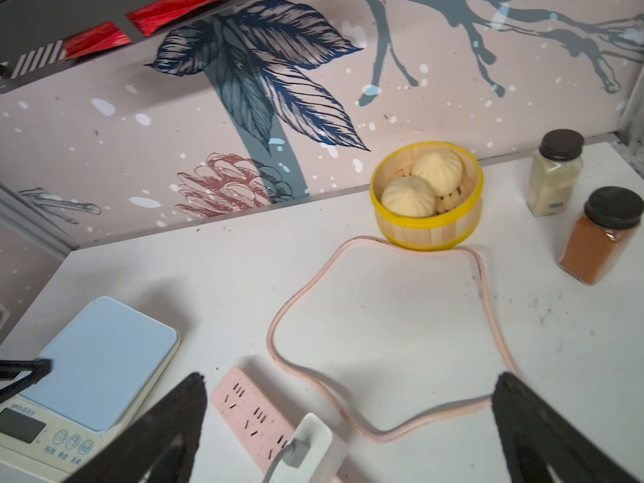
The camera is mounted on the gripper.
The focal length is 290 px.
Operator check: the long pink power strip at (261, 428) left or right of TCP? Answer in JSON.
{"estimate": "left"}
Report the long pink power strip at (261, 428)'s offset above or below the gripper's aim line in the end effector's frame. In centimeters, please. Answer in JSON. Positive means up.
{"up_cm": -23.4}
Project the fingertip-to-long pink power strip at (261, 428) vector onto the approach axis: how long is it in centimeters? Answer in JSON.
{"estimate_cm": 12.2}
